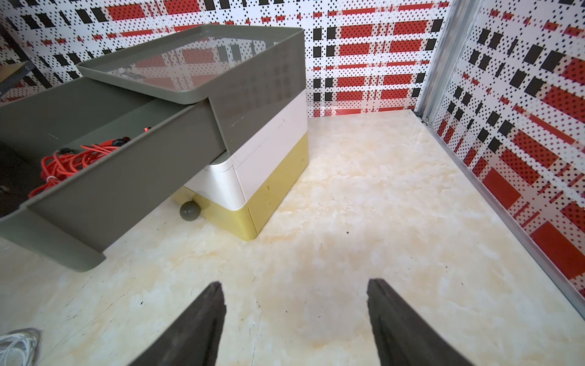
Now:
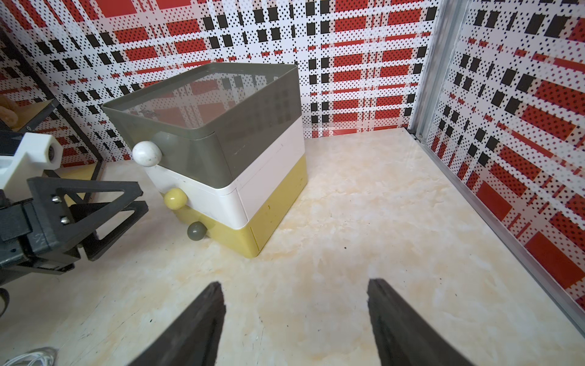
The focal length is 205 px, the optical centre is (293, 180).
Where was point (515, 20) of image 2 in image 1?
out of view
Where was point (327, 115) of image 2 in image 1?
[331, 93]
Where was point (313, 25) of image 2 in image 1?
out of view
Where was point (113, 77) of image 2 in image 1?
[95, 39]
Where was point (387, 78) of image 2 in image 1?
[397, 54]
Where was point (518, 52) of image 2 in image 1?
[548, 25]
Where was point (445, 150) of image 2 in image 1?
[453, 134]
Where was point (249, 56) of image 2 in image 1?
[247, 21]
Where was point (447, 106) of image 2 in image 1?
[459, 87]
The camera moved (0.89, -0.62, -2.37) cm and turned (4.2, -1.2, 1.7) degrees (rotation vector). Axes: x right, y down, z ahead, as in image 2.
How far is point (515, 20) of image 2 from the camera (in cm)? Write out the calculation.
Same point in image 1: out of view, so can't triangulate
Depth ≈ 31.2 cm
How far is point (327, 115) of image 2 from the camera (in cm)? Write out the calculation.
Same point in image 1: (331, 93)
Lens distortion: small, but non-square pixels can throw off triangulation
Depth ≈ 57.1 cm
